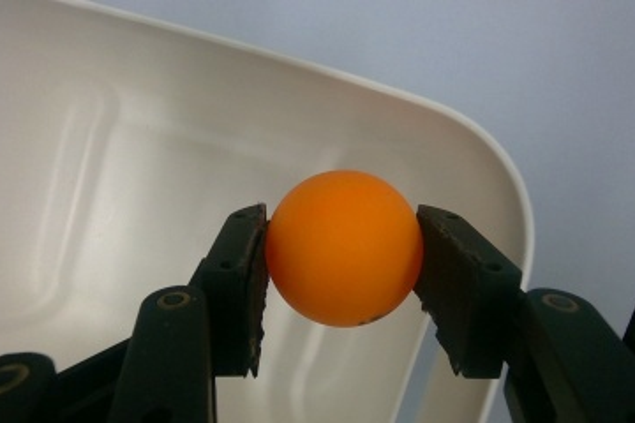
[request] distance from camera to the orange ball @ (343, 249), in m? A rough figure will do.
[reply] It's about 0.08 metres away.
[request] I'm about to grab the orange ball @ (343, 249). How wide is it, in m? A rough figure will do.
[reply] roughly 0.04 metres
